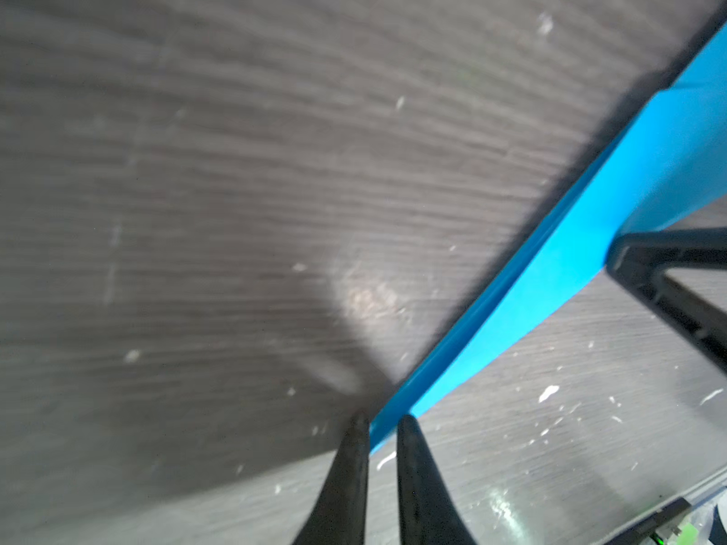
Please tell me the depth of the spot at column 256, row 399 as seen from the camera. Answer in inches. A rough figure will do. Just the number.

3

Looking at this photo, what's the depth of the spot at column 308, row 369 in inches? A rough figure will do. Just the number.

3

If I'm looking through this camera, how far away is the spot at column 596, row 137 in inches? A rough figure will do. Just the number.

3

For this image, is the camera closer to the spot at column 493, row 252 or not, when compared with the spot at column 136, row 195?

No.

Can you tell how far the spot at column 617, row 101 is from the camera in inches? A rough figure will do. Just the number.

3

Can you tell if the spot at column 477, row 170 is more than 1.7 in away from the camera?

Yes.

